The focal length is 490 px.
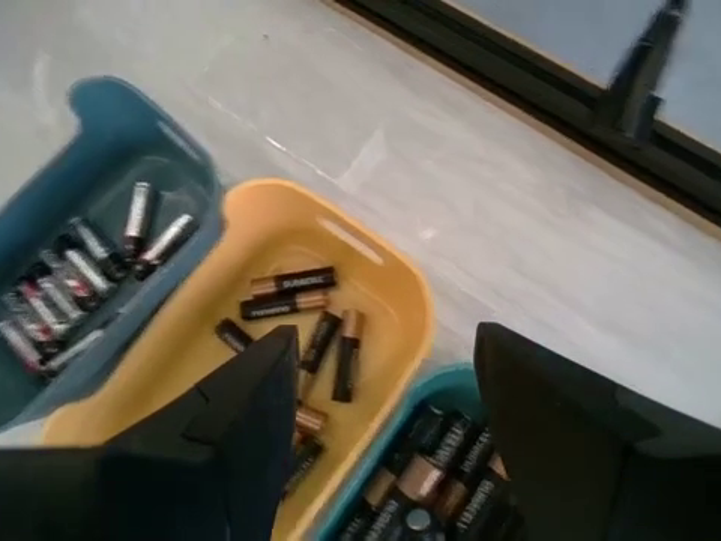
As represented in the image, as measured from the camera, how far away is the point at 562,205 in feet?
0.806

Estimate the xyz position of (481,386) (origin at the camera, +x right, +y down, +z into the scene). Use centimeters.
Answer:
(2.5, 2.4, 10.3)

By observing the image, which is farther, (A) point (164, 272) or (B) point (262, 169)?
(B) point (262, 169)

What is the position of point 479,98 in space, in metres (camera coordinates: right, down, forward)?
(0.064, -0.092, 0.263)

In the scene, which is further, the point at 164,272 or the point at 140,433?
the point at 164,272

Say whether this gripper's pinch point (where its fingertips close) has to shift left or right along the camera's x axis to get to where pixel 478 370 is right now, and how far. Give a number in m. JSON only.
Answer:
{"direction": "right", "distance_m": 0.019}

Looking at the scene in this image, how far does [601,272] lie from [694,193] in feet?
0.184

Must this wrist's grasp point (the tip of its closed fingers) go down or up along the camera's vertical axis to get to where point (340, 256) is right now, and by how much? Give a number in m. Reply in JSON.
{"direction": "up", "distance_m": 0.025}

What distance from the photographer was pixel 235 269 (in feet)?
0.770

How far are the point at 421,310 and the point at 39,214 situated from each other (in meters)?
0.204

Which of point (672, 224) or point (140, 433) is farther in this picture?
point (672, 224)

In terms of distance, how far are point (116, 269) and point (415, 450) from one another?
0.174 m

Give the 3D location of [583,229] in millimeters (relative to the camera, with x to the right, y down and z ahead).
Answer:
(109, -20, 242)

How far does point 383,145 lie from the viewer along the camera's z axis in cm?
26.2

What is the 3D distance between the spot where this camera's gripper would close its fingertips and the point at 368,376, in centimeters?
12.3

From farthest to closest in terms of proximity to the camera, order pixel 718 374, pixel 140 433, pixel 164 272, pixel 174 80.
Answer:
1. pixel 174 80
2. pixel 718 374
3. pixel 164 272
4. pixel 140 433

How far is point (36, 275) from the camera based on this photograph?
0.252 m

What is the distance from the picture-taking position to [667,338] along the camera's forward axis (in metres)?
0.227

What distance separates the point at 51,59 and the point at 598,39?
12.85 inches

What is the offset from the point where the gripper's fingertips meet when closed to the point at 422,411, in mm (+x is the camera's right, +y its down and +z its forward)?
(21, 43, 103)

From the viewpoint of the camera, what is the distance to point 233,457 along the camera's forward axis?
2.49 inches

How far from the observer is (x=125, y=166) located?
0.859 ft

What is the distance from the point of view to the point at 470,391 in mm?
209

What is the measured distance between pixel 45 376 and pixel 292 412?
0.205 m

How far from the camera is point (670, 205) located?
0.789ft

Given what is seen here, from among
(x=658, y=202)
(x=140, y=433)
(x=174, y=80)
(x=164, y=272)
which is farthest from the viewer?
(x=174, y=80)
